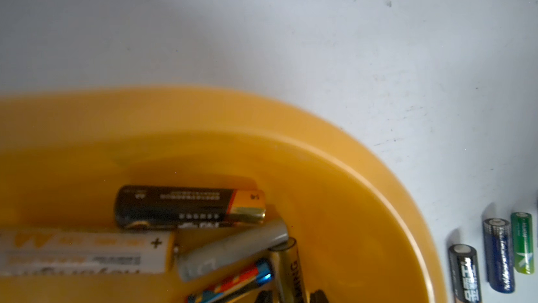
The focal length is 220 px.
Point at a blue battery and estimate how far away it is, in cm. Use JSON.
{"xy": [497, 227], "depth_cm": 14.5}
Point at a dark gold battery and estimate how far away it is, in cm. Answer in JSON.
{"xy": [283, 253], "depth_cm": 9.0}
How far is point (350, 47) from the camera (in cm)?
10.7
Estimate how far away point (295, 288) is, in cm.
9.1
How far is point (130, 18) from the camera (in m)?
0.078
